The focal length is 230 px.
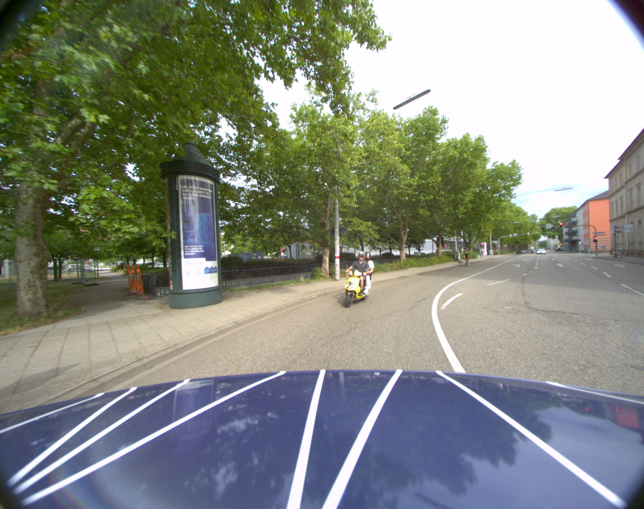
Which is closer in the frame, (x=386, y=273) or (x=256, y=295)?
(x=256, y=295)

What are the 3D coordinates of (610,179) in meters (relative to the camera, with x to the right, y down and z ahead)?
(48.12, -12.94, 37.89)

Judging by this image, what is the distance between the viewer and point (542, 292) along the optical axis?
8.79 meters

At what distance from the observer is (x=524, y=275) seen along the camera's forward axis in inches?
562

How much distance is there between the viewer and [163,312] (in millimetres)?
7114

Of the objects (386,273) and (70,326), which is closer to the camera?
(70,326)

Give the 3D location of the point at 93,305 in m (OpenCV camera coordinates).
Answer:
(-8.96, 1.90, 8.81)

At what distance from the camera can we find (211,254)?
7143mm

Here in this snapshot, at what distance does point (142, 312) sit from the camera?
281 inches

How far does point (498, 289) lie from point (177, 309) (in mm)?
12161

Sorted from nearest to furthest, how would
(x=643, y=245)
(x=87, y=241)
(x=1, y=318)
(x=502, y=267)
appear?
1. (x=1, y=318)
2. (x=87, y=241)
3. (x=502, y=267)
4. (x=643, y=245)

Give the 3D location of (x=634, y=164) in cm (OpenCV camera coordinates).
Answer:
(3795, -1119, 2754)

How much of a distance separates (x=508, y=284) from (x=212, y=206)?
13.7 m

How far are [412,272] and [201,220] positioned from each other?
53.9ft

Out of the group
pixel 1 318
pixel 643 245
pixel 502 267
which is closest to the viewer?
pixel 1 318

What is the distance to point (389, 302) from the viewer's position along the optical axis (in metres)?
8.02

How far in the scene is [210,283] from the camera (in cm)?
707

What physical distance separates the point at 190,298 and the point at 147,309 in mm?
2443

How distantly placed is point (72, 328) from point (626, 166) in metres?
54.3

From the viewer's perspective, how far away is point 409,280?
14.5 meters

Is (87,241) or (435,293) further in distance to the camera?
(87,241)

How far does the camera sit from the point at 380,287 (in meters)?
11.9

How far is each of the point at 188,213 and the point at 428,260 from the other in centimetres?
2537
